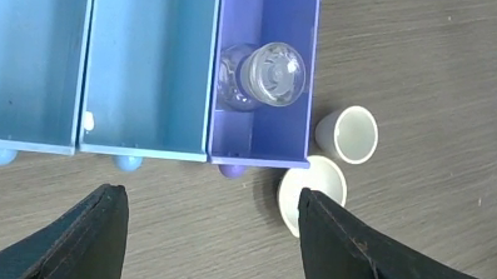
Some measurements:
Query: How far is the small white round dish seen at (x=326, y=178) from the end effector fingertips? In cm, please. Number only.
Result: 27.0
